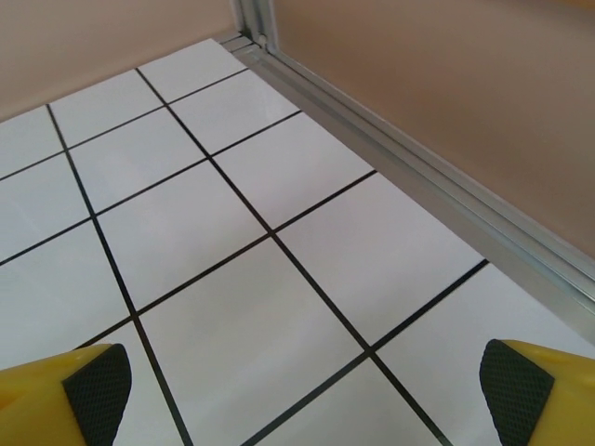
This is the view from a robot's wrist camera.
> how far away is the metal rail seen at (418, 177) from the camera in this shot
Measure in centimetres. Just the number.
26.9
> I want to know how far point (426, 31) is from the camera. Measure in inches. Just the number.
10.8
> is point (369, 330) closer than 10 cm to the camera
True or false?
false
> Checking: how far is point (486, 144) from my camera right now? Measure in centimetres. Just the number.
27.0
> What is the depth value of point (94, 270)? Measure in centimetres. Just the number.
24.8
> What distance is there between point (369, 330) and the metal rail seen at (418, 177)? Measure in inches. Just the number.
4.9
